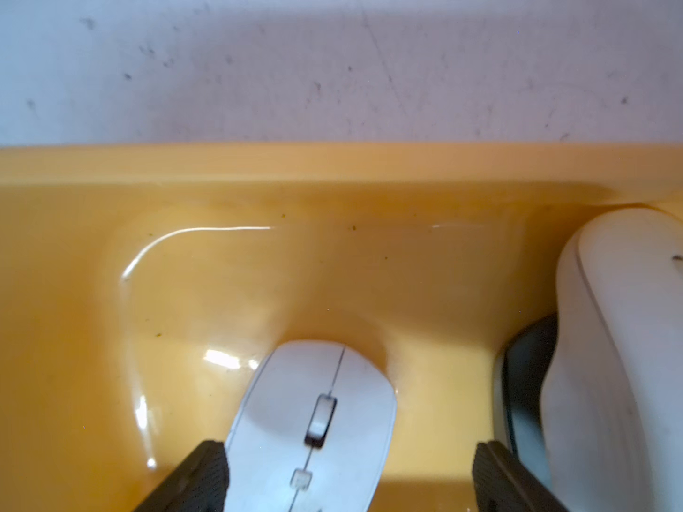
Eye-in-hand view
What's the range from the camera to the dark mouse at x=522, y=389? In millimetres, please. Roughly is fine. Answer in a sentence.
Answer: From the lens, the dark mouse at x=522, y=389 is about 114 millimeters away.
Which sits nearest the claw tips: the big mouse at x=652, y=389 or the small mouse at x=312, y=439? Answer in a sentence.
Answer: Among the big mouse at x=652, y=389 and the small mouse at x=312, y=439, the end effector's fingertips are closer to the small mouse.
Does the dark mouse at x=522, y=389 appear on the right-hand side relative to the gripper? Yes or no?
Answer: yes
